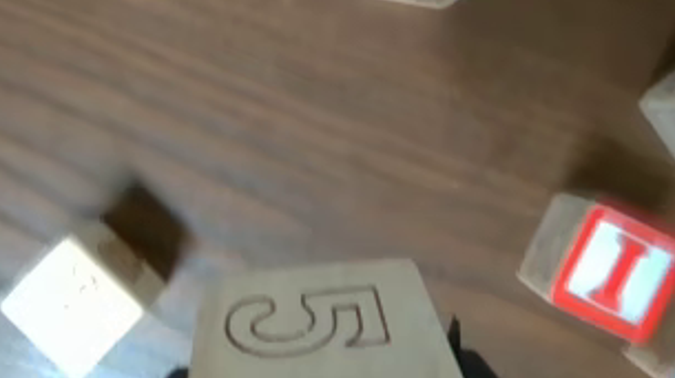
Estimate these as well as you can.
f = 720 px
Let's figure out how wide the red-lettered cube at (605, 264) is.
roughly 4.0 centimeters
